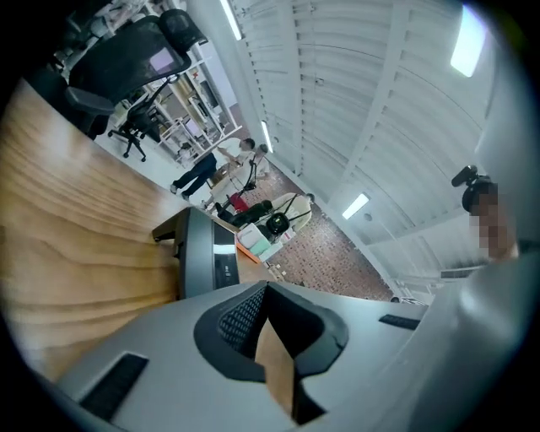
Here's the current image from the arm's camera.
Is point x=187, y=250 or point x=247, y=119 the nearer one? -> Point x=187, y=250.
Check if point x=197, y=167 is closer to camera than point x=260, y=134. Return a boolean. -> True
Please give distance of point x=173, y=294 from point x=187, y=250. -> 0.09 m.
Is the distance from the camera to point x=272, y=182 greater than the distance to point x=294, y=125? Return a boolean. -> True
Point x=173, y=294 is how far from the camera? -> 0.14 m.
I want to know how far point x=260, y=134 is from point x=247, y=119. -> 0.76 m.
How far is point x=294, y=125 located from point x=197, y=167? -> 2.30 m.
